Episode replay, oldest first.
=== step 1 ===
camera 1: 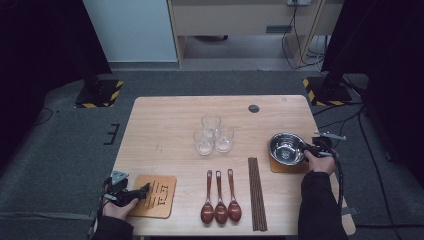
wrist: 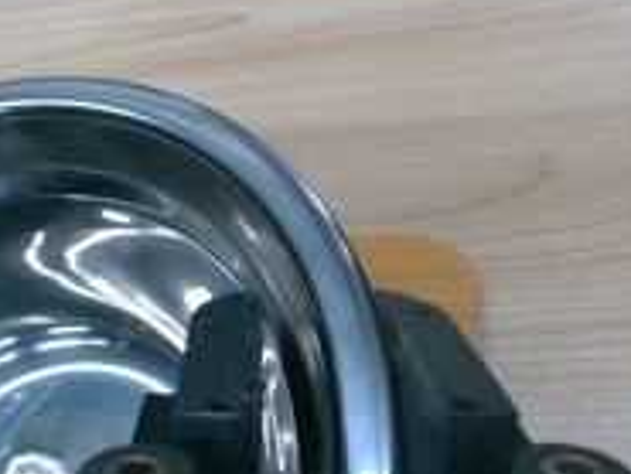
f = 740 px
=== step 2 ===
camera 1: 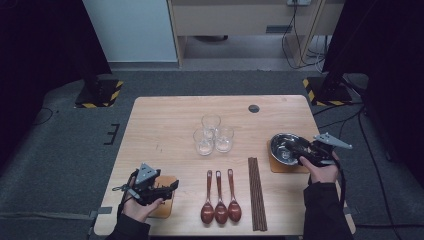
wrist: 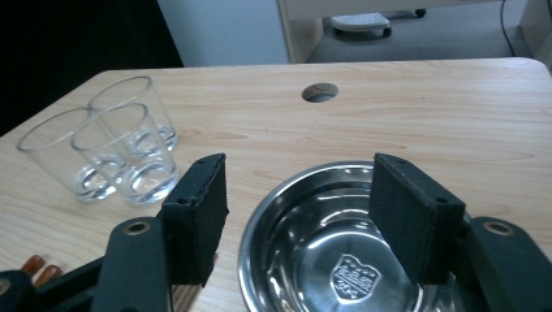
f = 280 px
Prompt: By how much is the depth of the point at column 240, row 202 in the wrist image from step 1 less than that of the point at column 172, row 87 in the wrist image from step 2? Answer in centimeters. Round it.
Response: 41 centimetres

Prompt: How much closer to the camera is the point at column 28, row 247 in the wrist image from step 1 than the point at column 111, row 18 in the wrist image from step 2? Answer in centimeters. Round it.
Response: 128 centimetres

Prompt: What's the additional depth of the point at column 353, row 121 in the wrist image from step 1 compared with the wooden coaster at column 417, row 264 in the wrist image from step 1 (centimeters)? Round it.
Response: 3 centimetres

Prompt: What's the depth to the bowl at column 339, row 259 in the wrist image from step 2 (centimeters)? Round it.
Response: 20 centimetres

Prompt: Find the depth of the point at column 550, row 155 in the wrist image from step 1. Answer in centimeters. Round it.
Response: 17 centimetres

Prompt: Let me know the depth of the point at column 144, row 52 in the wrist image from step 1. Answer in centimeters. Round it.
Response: 21 centimetres

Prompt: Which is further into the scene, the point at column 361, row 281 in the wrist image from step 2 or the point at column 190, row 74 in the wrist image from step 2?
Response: the point at column 190, row 74 in the wrist image from step 2

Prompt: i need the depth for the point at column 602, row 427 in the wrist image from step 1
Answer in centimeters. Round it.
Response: 13 centimetres

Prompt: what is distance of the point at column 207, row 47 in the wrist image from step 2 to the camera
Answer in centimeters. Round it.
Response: 169 centimetres

